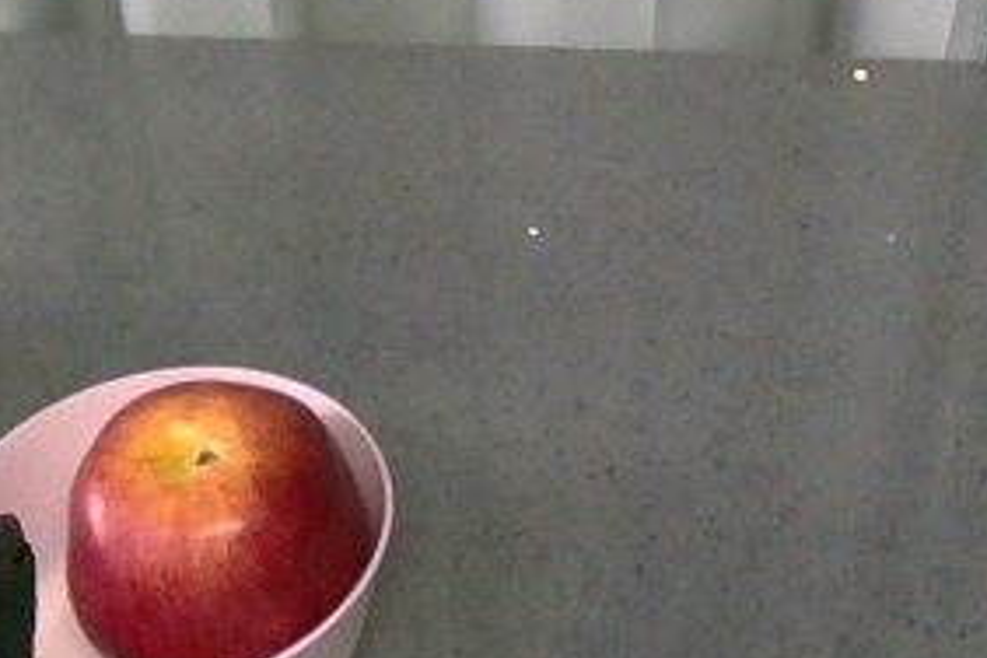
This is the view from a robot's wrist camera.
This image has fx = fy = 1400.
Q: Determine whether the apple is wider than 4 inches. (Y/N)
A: N
